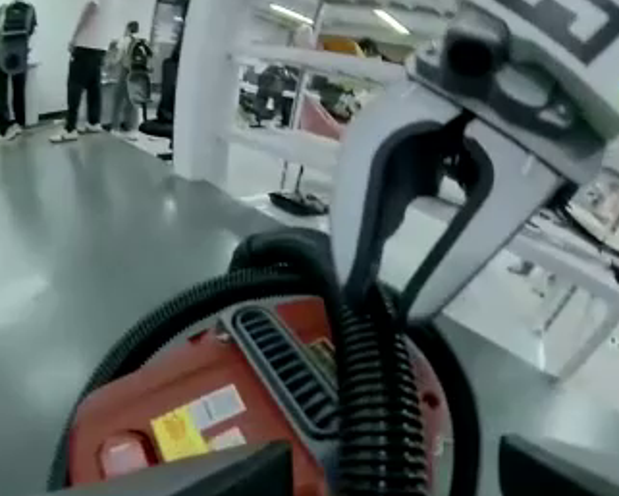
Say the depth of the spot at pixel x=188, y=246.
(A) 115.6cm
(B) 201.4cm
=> A
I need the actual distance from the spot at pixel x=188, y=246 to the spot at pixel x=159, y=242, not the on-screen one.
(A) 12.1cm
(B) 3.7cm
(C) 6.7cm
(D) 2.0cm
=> A
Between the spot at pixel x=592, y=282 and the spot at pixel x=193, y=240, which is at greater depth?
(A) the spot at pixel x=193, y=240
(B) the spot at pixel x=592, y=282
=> A
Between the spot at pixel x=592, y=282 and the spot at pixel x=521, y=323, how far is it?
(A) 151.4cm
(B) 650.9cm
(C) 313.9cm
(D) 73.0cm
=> D
